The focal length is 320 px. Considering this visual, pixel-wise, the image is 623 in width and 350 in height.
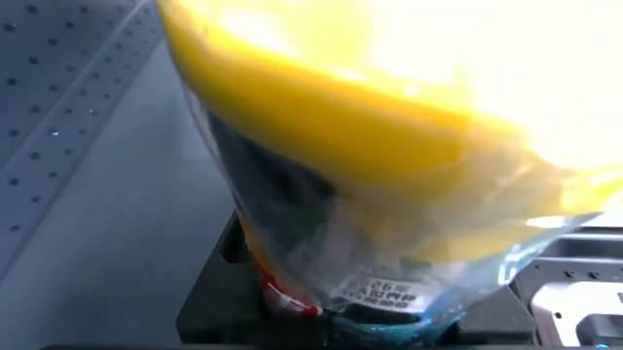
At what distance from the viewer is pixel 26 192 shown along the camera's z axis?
231mm

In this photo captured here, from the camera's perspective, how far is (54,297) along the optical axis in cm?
21.9

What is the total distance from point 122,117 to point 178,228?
0.526 feet

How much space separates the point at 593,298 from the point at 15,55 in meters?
0.575

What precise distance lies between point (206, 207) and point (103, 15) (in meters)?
0.222

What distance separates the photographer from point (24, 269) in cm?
22.9

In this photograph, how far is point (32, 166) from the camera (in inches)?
9.26

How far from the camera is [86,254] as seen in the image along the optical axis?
9.40 inches

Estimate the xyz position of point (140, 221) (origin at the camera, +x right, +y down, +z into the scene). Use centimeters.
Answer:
(-13.9, 3.1, 25.7)

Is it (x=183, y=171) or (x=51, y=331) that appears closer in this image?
(x=51, y=331)

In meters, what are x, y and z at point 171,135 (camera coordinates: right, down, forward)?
(-0.141, -0.048, 0.318)

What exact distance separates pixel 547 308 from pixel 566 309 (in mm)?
19

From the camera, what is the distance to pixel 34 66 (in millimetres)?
236

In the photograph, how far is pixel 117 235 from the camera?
249 mm

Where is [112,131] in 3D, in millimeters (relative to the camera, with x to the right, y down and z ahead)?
(-202, -52, 319)

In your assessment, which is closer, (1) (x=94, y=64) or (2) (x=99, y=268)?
(2) (x=99, y=268)

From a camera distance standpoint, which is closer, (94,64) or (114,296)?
(114,296)

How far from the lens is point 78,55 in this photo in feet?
0.907

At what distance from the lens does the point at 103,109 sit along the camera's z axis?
0.310 metres

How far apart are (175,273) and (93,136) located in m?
0.168

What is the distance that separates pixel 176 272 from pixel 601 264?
468 mm
